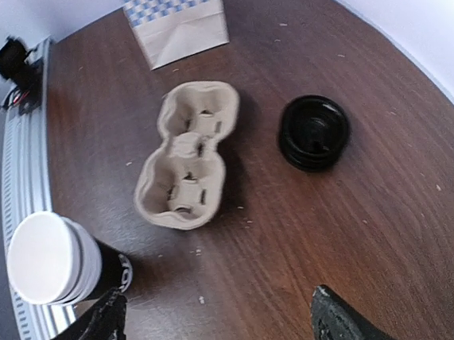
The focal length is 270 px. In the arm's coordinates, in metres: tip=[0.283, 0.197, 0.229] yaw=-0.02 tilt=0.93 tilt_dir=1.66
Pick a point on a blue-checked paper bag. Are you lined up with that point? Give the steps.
Blue-checked paper bag: pixel (172, 7)
Going straight down, the gripper lands at: (247, 299)
Offset right in the image ≈ -0.082 m
Offset up in the image ≈ 0.403 m
Image right, in the arm's axes = (cos(yaw), sin(yaw)) = (cos(-0.02), sin(-0.02)) = (1.000, -0.020)
Image up, in the arm's axes = (-sin(yaw), cos(yaw)) = (0.020, 1.000)
Move = offset right * image right + offset up * image up = -0.082 * (1.000, -0.020) + 0.403 * (0.020, 1.000) = (-0.074, 0.405) m
Goal = tip + move = (0.283, 0.197) + (-0.074, 0.405) = (0.209, 0.602) m
Length of the move = sqrt((-0.074)^2 + 0.405^2) = 0.412 m
Lined up (within 0.02 m)? 0.412 >= 0.02, so no
